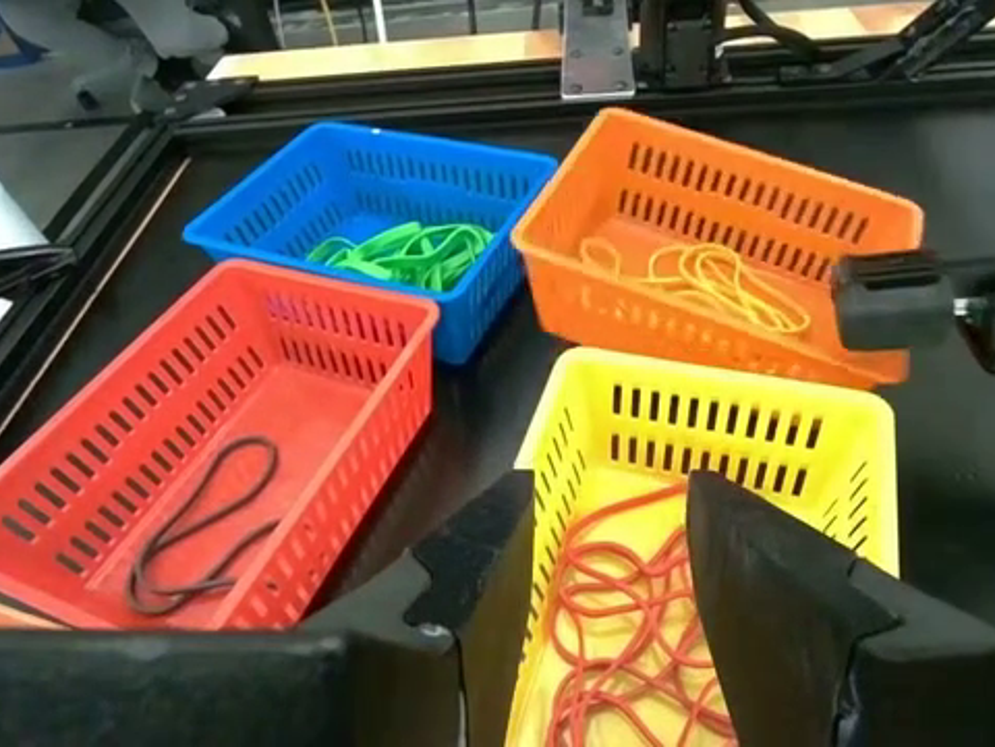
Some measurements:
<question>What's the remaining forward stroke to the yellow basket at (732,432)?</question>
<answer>0.129 m</answer>
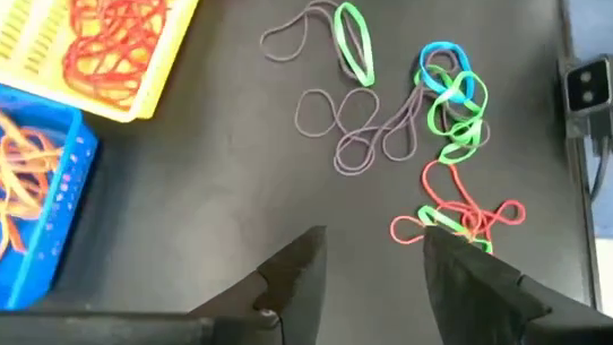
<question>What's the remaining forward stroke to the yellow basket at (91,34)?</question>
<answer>0.218 m</answer>
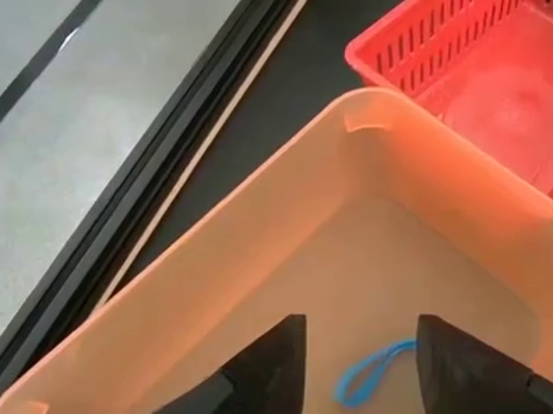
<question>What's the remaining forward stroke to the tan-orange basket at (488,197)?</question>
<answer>0.070 m</answer>
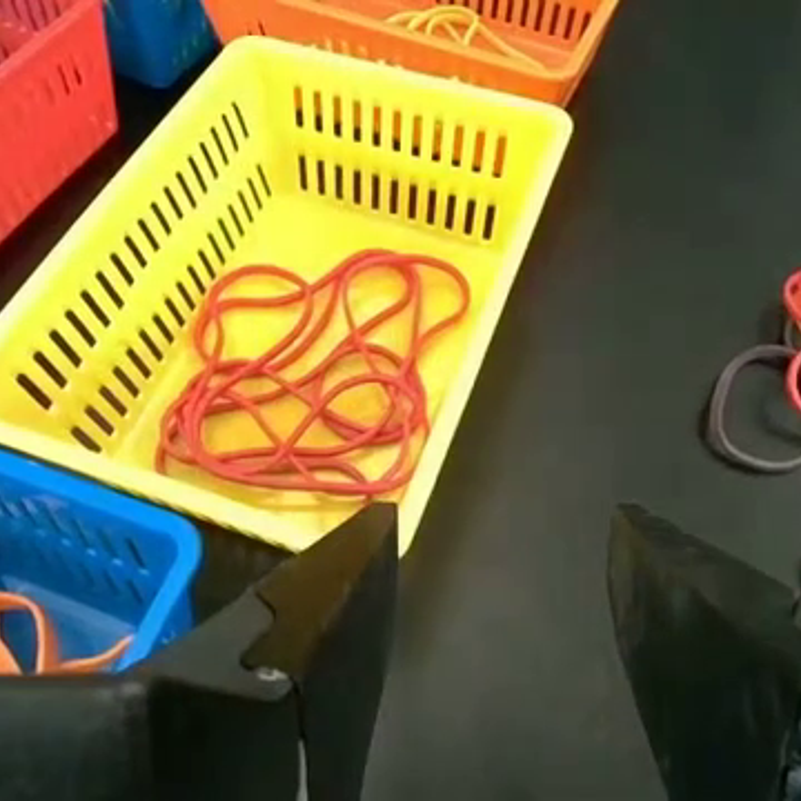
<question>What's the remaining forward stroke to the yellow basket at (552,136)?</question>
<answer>0.132 m</answer>
